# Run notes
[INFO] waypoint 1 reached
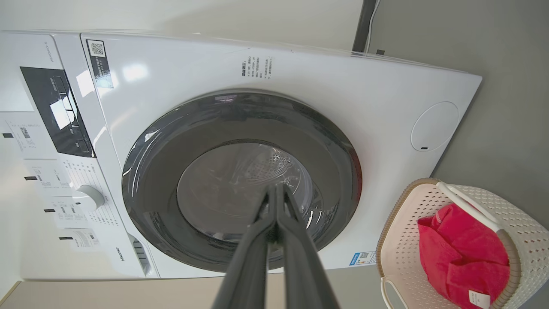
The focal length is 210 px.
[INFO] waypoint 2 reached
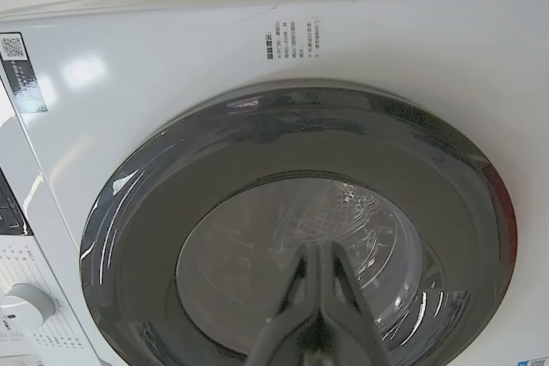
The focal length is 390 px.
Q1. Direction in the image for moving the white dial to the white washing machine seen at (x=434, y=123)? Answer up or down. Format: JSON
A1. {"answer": "up"}

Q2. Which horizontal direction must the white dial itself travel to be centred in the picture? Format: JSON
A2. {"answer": "right"}

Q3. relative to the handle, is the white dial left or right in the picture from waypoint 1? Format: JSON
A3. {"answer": "left"}

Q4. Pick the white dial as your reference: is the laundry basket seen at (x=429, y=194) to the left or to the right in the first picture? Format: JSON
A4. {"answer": "right"}

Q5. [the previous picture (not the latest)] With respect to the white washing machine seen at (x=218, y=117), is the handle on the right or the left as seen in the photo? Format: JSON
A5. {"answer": "right"}

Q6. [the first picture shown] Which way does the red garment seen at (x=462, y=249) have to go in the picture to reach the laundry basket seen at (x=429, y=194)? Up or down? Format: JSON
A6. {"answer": "up"}

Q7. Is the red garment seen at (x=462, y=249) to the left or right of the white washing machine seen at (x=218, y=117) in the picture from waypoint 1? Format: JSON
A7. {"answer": "right"}

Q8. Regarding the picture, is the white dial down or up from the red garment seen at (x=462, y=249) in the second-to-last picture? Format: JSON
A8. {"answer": "up"}

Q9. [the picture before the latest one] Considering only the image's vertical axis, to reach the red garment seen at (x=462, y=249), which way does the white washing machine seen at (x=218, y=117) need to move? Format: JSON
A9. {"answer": "down"}

